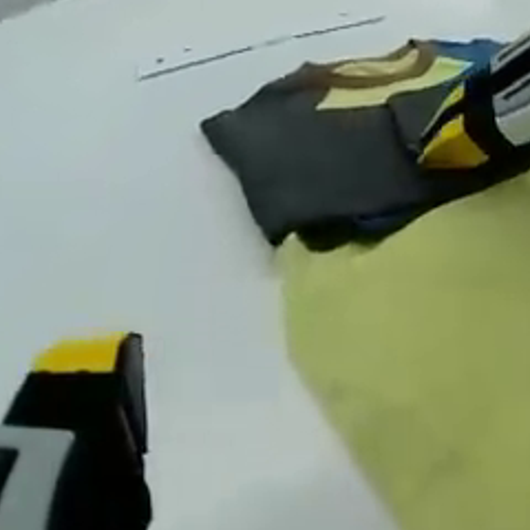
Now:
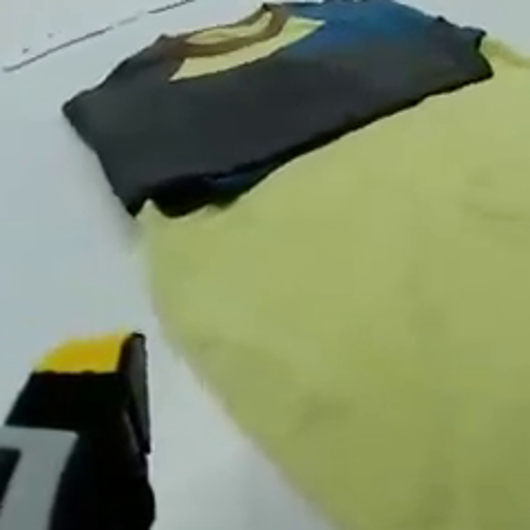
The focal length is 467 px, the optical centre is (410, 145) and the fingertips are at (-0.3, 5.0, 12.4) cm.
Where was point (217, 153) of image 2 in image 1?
[364, 191]
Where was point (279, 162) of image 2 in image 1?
[426, 207]
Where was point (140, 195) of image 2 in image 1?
[284, 227]
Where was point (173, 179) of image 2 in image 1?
[320, 216]
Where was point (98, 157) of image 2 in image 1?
[238, 182]
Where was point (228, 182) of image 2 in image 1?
[375, 223]
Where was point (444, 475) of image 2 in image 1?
out of view
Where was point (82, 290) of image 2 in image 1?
[212, 317]
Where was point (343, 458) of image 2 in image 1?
[457, 514]
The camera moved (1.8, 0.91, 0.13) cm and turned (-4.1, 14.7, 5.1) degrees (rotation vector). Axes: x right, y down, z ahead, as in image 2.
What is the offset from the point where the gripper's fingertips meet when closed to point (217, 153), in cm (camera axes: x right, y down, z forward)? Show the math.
Match in image 1: (364, 191)
Lens distortion: too large to triangulate
Estimated depth: about 25.0 cm
Right of the camera: about -11.0 cm
Down from the camera: about 0.4 cm
From the fingertips = (right, down, depth) - fingertips = (-11.0, 0.4, 25.0) - (-0.3, 5.0, 12.4) = (-10.7, -4.6, 12.6) cm
Would the fingertips close on that exact spot? no
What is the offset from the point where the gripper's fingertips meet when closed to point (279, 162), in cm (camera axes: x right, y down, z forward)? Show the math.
Match in image 1: (426, 207)
Lens distortion: too large to triangulate
Estimated depth: about 26.1 cm
Right of the camera: about -7.6 cm
Down from the camera: about 0.9 cm
From the fingertips = (right, down, depth) - fingertips = (-7.6, 0.9, 26.1) - (-0.3, 5.0, 12.4) = (-7.3, -4.1, 13.7) cm
Would the fingertips close on that exact spot? no
